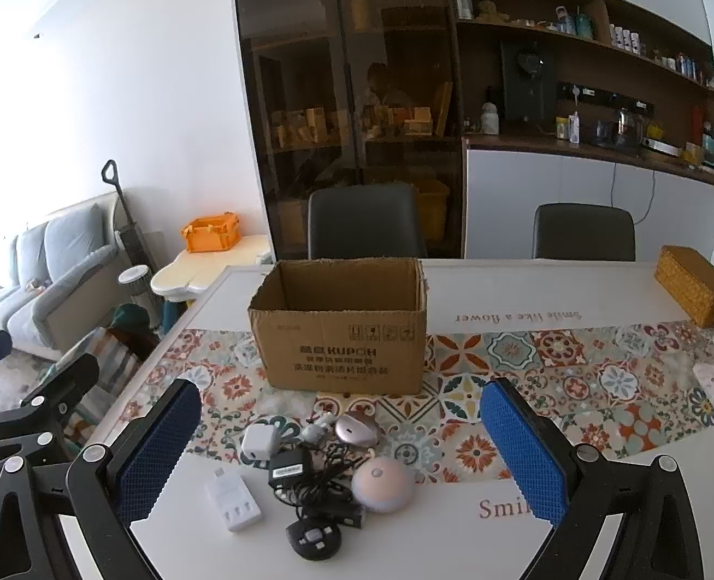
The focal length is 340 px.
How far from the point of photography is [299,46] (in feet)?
3.487

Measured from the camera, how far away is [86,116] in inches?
60.45

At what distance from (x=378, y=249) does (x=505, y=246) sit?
53.0 cm

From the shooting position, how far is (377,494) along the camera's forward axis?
31.9 cm

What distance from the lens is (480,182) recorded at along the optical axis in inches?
44.96

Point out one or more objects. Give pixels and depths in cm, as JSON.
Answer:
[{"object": "table", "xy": [444, 565], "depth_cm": 25.7}]

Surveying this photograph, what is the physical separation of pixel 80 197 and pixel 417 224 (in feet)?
8.087

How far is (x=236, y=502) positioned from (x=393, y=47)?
4.802ft

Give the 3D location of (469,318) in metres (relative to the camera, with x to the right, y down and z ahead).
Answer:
(0.218, 0.055, 0.626)

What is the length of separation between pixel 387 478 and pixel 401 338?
0.172 meters

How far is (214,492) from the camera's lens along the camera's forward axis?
1.087ft

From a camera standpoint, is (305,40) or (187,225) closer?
(305,40)

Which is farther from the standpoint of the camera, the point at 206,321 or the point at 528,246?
the point at 528,246

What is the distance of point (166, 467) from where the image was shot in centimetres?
7.9

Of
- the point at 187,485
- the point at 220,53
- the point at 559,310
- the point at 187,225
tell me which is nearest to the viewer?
the point at 187,485

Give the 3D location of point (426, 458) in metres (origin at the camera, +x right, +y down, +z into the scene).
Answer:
(0.090, 0.213, 0.383)

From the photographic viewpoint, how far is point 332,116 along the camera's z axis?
4.075ft

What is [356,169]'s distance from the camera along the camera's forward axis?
1.378 meters
